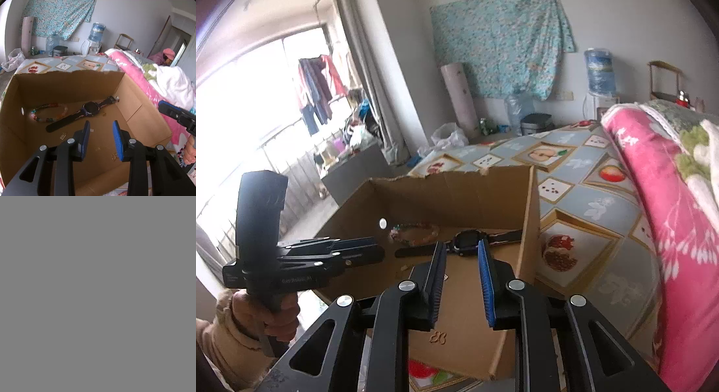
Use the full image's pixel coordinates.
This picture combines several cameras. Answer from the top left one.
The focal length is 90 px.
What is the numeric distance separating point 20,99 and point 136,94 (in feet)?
0.99

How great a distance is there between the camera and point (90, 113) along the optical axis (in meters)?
0.25

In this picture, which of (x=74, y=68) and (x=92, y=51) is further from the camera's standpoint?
(x=92, y=51)

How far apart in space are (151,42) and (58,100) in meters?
2.79

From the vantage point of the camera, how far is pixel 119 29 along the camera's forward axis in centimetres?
160.3

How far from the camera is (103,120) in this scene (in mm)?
263

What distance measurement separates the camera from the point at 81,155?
63mm

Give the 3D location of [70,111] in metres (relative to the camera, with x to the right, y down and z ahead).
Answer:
(-0.076, 0.037, 0.246)

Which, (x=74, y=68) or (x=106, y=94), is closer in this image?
(x=106, y=94)

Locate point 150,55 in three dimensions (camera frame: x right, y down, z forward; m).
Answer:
(1.345, -1.111, 1.927)

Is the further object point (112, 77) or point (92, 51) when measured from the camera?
point (92, 51)

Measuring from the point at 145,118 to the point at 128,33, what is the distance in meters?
2.24

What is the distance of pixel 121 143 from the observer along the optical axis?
0.246 feet

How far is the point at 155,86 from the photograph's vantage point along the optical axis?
0.46 meters

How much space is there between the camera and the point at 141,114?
0.744ft

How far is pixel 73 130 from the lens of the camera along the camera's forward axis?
0.21m

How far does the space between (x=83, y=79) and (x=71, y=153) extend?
191mm

